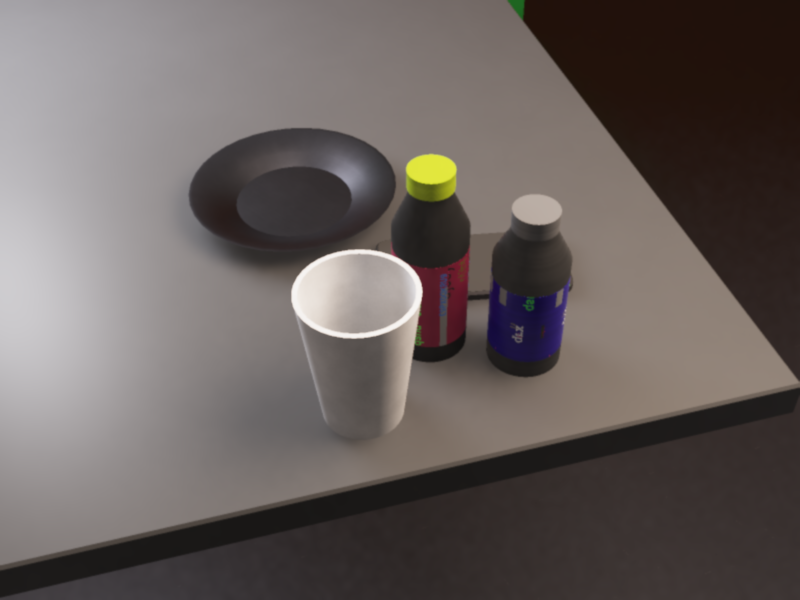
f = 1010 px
- Of the plate seen at (292, 189) and the bottle seen at (529, 289), which lies nearer to the camera?
- the bottle
- Looking at this photo, is the point at (310, 184) farther from the camera than the cup seen at (365, 361)? (yes/no)
- yes
- Is the point at (582, 261) further back in the scene than the point at (785, 597)? (yes/no)
- no
